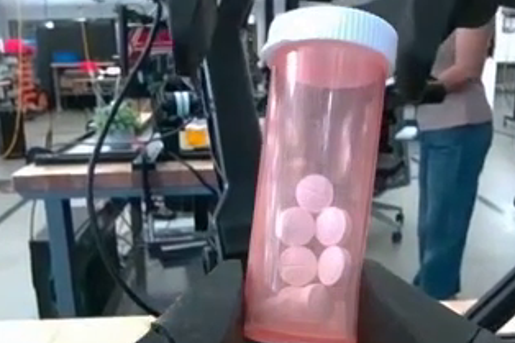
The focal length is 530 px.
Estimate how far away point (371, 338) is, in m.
0.090
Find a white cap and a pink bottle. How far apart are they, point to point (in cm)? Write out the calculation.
White cap: pixel (317, 23), depth ≈ 11.5 cm
Pink bottle: pixel (328, 53), depth ≈ 11.4 cm
Difference in the image plane ≈ 0.7 cm
Depth difference = 11.5 − 11.4 = 0.1 cm
Total distance = √(difference in the image plane² + depth difference²) = √(0.7² + 0.1²) = 0.7 cm
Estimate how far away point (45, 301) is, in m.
1.801
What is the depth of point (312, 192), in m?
0.108
